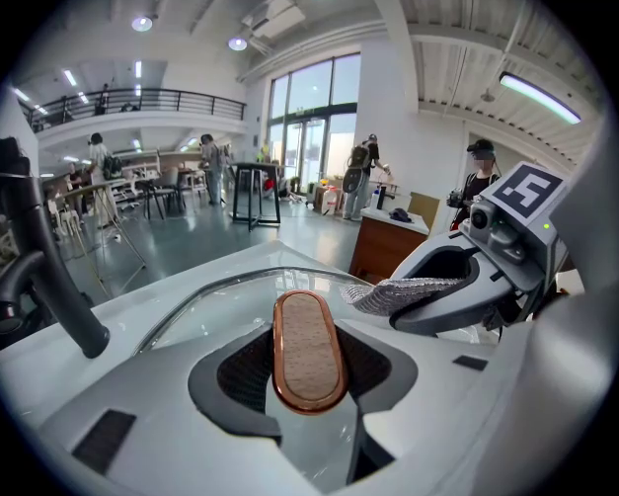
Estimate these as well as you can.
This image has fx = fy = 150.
camera depth of pixel [408, 147]:
235 cm
camera depth of pixel [167, 246]:
112 cm
camera depth of pixel [329, 108]:
300 cm
camera depth of pixel [416, 176]:
247 cm
